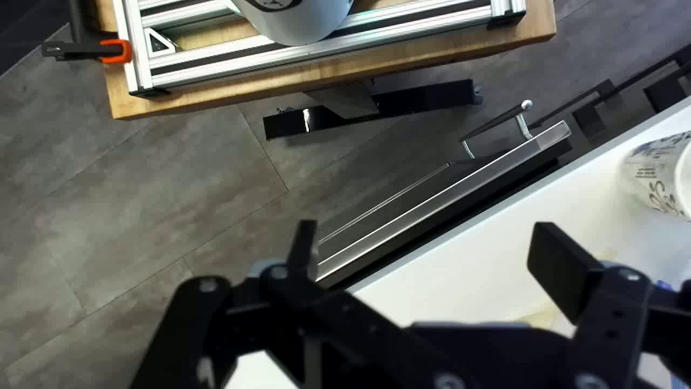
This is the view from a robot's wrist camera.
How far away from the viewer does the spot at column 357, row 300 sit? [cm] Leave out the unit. 9.6
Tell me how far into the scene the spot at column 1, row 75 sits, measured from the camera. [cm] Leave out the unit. 147.1
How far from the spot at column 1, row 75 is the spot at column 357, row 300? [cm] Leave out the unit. 194.3
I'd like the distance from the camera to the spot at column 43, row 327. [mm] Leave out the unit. 1539
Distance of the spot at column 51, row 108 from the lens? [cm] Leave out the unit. 145.3
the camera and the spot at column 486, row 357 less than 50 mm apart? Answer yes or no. No.
